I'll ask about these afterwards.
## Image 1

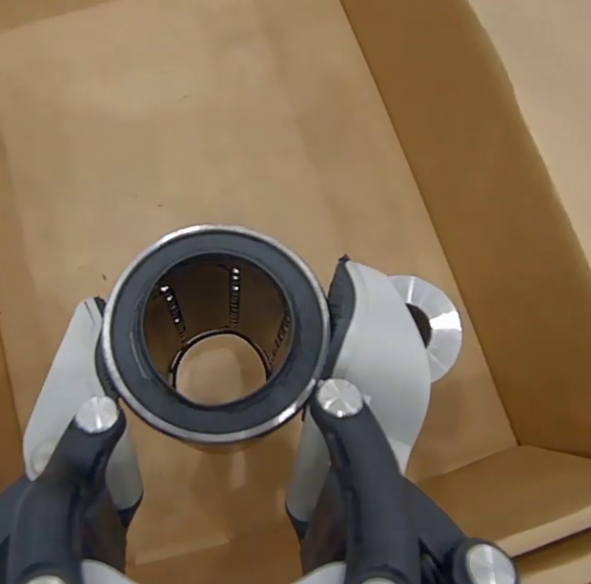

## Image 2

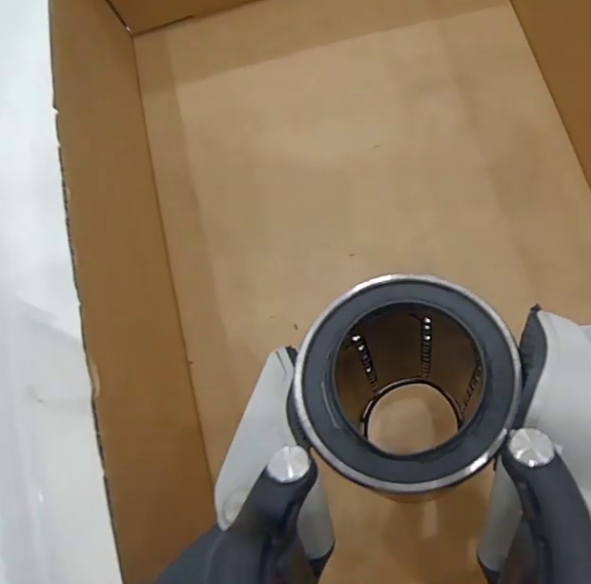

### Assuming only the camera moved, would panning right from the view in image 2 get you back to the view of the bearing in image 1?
Yes

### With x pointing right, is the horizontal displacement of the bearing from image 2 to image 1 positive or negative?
Negative

